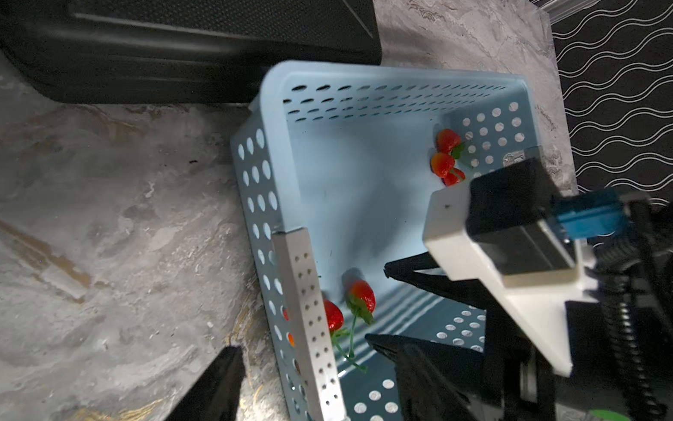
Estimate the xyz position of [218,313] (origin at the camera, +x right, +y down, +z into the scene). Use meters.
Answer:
(-0.073, 0.059, 0.176)

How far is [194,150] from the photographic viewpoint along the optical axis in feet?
0.566

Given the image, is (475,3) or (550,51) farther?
(550,51)

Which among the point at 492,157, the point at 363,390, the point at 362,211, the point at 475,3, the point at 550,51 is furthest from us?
the point at 550,51

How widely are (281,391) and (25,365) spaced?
5.34 inches

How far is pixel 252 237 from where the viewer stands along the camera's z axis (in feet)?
0.582

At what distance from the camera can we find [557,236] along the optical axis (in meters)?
0.113

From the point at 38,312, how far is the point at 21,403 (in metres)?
0.036

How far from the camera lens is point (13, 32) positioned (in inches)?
3.50

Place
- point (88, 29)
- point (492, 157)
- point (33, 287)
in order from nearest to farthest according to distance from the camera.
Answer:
point (88, 29) < point (33, 287) < point (492, 157)

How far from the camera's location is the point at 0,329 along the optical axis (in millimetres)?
120

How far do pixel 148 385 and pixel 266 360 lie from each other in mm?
68

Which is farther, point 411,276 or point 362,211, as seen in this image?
point 362,211

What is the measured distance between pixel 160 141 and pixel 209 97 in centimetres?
3.7

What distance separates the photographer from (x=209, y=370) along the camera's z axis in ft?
0.263

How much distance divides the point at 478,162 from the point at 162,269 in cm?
32.4

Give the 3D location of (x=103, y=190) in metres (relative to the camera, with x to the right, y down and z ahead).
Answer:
(-0.122, -0.010, 0.144)

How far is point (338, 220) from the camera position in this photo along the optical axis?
0.236 metres

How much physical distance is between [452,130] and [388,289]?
0.187 meters

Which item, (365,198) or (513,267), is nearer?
(513,267)

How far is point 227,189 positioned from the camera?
184 millimetres

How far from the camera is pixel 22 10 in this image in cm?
8.7

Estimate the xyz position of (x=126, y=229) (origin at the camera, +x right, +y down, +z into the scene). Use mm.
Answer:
(-113, 9, 149)
